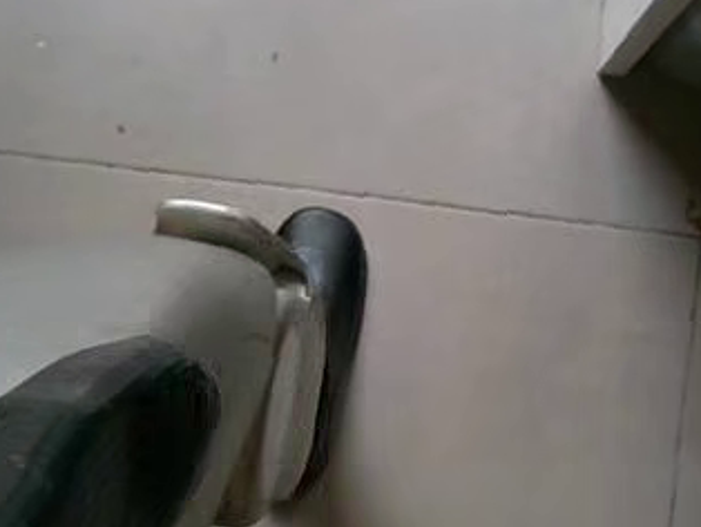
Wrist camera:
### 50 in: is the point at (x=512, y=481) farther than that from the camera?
No.

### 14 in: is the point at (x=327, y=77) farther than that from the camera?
Yes.

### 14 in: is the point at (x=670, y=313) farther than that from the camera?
Yes.

